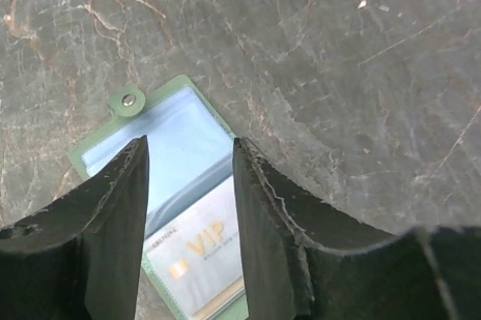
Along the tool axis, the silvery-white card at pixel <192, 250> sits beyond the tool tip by 23mm.
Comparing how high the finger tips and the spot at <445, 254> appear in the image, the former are higher.
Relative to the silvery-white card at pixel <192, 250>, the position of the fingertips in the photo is higher.
